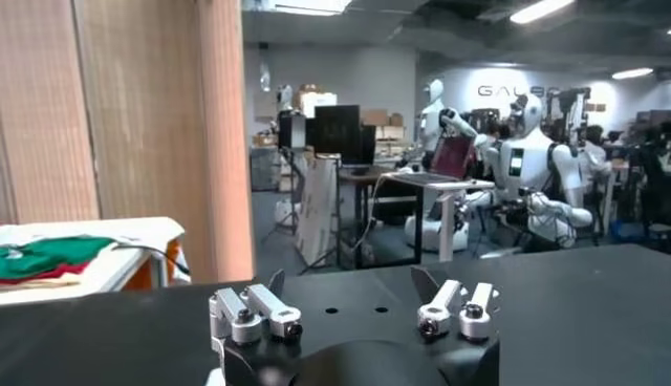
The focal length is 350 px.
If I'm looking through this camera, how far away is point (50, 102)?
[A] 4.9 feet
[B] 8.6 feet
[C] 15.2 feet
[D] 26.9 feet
A
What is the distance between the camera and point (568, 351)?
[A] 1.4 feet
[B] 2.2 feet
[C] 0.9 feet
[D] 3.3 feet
A
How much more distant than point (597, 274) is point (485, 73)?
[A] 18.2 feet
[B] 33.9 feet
A
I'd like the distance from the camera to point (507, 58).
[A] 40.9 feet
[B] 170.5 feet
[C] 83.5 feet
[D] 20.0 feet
D
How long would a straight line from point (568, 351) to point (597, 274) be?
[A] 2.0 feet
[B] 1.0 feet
B
